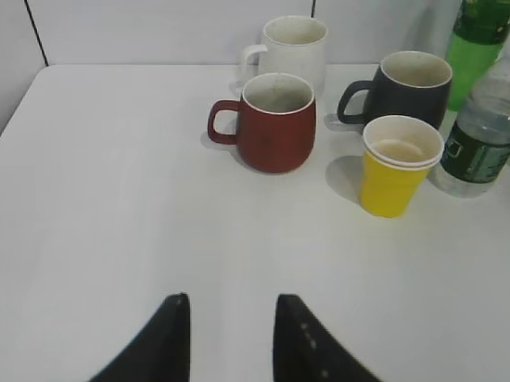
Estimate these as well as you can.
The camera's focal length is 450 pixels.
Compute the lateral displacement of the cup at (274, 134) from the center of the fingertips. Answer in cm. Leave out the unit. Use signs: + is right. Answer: +5.1
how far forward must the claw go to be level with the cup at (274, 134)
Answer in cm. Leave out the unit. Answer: 36.6
